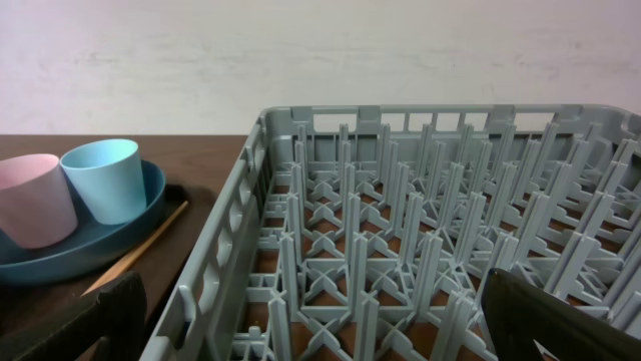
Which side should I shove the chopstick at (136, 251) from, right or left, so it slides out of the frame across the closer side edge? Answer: right
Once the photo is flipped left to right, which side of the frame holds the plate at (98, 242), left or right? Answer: right
